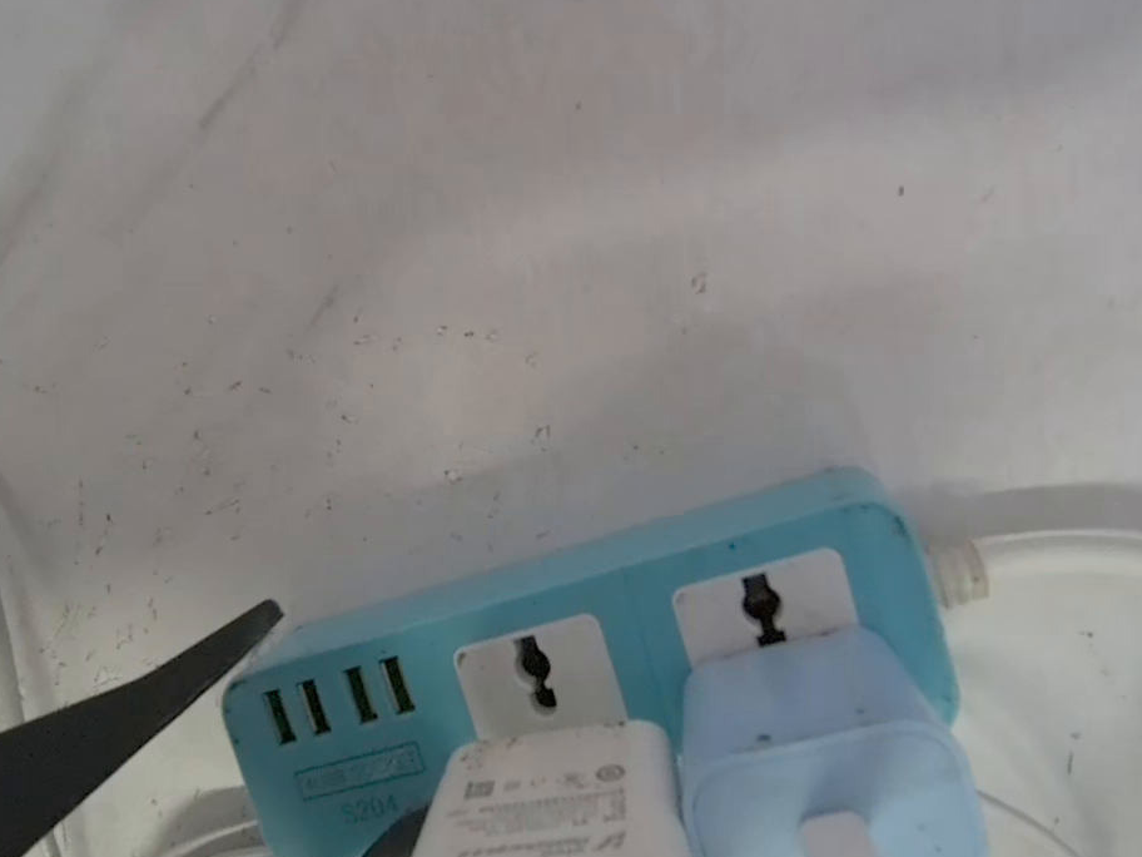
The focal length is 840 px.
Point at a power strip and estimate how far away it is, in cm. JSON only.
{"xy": [569, 638], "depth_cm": 17.6}
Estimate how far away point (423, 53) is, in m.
0.197
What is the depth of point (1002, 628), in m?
0.186
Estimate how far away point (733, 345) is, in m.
0.190
